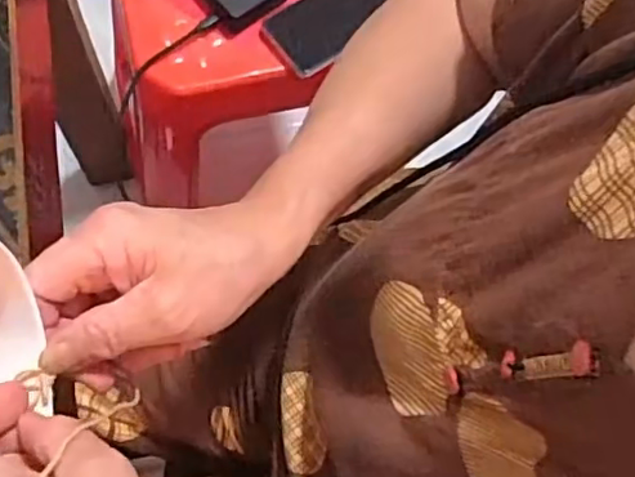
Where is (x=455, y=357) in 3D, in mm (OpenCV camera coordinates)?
(55, 48, 311)

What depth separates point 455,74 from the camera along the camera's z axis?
1.304ft

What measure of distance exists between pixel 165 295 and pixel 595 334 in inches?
6.29

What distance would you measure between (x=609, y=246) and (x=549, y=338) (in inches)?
1.49

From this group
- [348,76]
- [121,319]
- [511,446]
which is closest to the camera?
[511,446]

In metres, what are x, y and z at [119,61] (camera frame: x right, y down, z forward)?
(-0.324, -0.290, 1.139)

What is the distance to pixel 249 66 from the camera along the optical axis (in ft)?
2.457

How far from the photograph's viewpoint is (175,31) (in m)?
0.757

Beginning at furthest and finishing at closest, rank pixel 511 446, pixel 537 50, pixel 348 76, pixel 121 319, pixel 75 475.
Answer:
1. pixel 348 76
2. pixel 537 50
3. pixel 121 319
4. pixel 511 446
5. pixel 75 475

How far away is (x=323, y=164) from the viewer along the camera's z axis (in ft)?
1.171

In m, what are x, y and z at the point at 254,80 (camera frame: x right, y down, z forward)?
(-0.067, -0.166, 0.752)

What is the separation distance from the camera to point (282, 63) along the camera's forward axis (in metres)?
0.746

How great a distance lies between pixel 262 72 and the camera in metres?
0.751

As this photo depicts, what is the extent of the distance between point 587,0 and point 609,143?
76 mm

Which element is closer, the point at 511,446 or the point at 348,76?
the point at 511,446

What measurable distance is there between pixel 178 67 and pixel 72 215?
19.42 inches

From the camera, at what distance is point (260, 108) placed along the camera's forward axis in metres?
0.798

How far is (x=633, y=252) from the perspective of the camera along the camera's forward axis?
248mm

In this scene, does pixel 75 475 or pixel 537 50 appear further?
pixel 537 50

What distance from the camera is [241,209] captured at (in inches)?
13.04

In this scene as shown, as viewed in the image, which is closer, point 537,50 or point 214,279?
point 214,279

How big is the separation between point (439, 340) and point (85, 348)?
0.150 meters

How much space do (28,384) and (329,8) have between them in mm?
578
